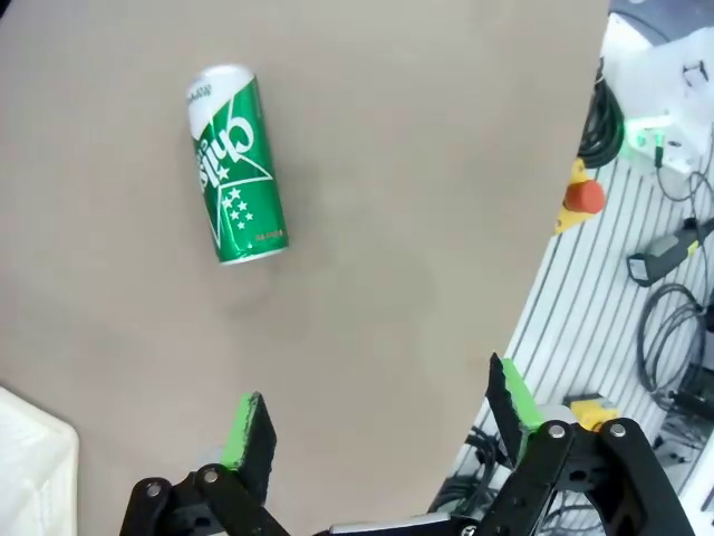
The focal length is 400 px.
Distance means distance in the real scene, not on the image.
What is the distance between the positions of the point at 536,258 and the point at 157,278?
0.313 metres

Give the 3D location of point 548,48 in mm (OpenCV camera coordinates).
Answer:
(178, -212, 310)

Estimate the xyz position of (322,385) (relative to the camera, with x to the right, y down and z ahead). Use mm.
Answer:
(-28, 89, 315)

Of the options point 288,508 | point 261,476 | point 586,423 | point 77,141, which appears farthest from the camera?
point 586,423

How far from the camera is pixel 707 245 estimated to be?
0.526 metres

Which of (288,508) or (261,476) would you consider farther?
(288,508)

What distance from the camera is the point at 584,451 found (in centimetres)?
8.8

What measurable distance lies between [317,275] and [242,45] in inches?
7.58

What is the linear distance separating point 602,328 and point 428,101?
424mm

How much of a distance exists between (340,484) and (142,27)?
1.413 feet

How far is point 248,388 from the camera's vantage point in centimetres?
30.7

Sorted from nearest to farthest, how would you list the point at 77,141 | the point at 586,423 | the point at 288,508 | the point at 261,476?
1. the point at 261,476
2. the point at 77,141
3. the point at 288,508
4. the point at 586,423

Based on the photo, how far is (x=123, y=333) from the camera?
28.8 cm

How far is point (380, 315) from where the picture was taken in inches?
12.39

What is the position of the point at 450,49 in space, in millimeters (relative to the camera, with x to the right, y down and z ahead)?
(77, -187, 297)

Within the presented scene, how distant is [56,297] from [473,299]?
354 millimetres

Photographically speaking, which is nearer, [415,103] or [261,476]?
[261,476]

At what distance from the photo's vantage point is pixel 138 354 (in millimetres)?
292

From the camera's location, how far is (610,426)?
0.088 m

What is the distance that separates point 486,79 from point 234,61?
20.7cm

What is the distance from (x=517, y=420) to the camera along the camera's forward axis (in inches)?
4.16

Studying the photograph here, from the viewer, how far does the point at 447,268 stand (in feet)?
1.044

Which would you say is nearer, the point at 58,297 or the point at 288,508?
the point at 58,297
